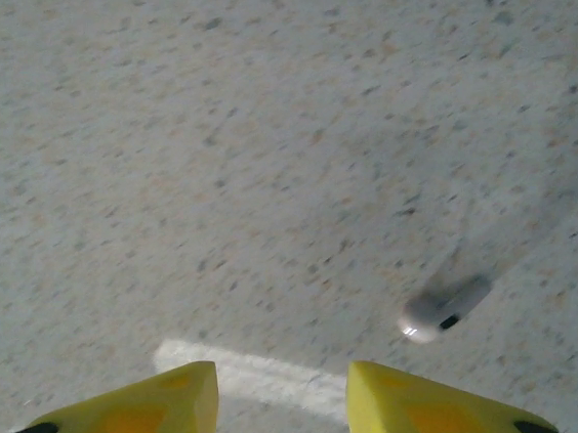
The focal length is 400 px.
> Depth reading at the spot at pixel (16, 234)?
The camera is separated from the spot at pixel (16, 234) by 19.0 centimetres.
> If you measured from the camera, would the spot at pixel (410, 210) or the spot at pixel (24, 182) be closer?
Looking at the spot at pixel (410, 210) and the spot at pixel (24, 182), the camera sits closer to the spot at pixel (410, 210).
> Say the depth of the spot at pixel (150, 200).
The camera is separated from the spot at pixel (150, 200) by 17.1 centimetres.
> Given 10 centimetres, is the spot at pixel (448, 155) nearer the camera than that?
no
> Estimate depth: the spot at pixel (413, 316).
The spot at pixel (413, 316) is at a depth of 15.1 centimetres.
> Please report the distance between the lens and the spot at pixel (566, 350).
The spot at pixel (566, 350) sits 14.4 centimetres from the camera.
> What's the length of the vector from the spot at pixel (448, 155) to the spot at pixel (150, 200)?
Between the spot at pixel (448, 155) and the spot at pixel (150, 200), the distance is 12.0 centimetres.
